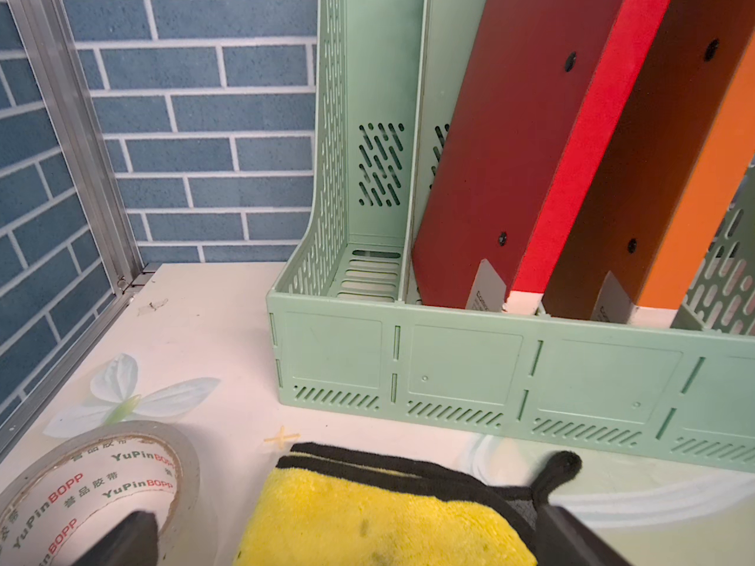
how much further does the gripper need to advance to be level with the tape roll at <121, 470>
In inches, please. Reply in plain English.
The forward offset of the tape roll at <121, 470> from the gripper's fingertips along the tool axis is 4 inches.
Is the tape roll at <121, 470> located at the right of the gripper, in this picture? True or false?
False
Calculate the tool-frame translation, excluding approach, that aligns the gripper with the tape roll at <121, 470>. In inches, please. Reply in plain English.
To line the gripper up with the tape roll at <121, 470> in its own frame, it should move 5 inches to the left and 4 inches down.
